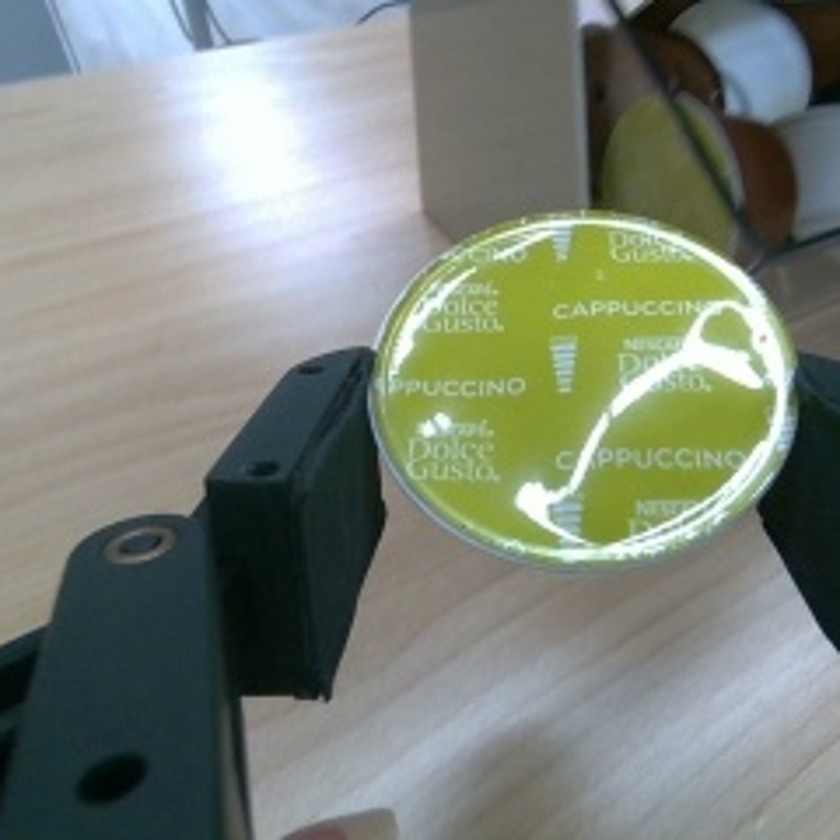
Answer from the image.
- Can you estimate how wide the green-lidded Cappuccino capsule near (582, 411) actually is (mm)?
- I'd put it at 49 millimeters.
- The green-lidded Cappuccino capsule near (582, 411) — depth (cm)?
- It's about 8.7 centimeters away.
